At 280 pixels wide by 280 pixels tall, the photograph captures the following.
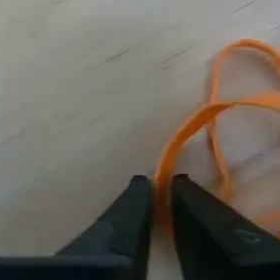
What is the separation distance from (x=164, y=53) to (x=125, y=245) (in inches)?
2.68

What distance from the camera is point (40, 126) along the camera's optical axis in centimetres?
11.0

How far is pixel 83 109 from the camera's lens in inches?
4.30

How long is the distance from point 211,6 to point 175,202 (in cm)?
6.5

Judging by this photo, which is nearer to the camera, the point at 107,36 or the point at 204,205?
the point at 204,205

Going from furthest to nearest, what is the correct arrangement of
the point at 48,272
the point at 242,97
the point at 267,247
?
1. the point at 242,97
2. the point at 267,247
3. the point at 48,272

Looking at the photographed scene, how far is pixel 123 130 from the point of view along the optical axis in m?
0.109

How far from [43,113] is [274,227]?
0.282 feet

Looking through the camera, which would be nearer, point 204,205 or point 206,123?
point 204,205

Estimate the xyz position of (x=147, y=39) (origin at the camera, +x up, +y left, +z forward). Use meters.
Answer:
(0.034, -0.002, 0.108)

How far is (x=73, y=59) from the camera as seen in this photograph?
10.9 cm

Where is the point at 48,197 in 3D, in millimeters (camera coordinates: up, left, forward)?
(-20, 32, 110)

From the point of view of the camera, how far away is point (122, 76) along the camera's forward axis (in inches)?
4.26

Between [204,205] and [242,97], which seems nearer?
[204,205]

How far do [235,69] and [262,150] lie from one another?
1.10 inches

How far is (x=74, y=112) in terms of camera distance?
109 mm

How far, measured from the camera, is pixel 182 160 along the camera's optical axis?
10.8cm

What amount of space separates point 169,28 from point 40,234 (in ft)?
0.272

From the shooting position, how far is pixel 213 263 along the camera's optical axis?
0.066 m

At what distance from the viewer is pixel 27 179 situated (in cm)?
11.1

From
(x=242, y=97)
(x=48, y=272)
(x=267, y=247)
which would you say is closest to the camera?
(x=48, y=272)

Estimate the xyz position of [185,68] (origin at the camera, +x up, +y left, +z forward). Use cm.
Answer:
(2.4, -1.5, 10.7)

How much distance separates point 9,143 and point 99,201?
37 mm
